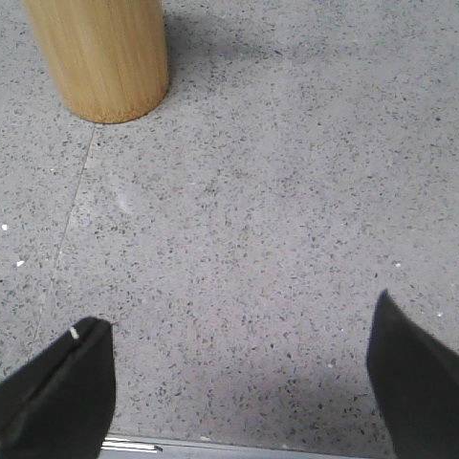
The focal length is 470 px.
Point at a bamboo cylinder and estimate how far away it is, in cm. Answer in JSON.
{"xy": [98, 56], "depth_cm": 27.9}
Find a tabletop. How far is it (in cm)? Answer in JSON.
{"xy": [70, 220], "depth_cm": 29.2}
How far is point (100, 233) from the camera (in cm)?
28.7
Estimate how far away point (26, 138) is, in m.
0.322
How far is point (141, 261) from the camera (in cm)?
27.9
